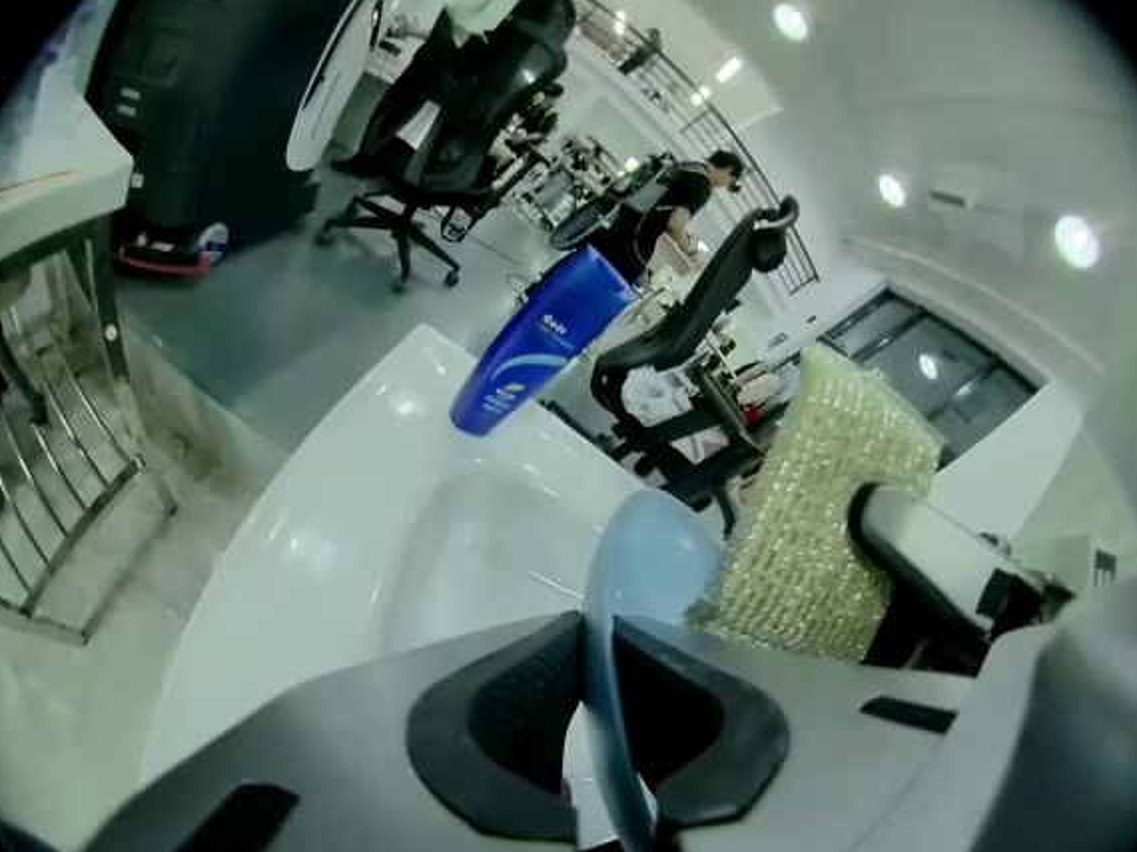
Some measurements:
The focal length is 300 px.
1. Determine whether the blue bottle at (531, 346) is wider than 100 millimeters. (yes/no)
No.
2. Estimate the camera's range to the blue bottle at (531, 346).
That's 0.197 meters.
